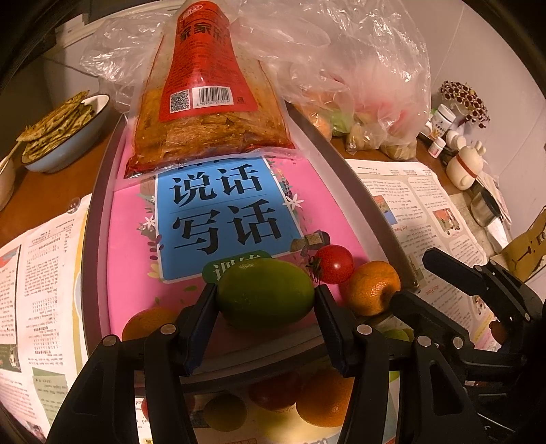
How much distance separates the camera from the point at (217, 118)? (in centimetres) 17.0
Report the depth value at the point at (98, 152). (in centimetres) 20.8
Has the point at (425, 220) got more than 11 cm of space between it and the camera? yep
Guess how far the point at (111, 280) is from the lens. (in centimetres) 12.4
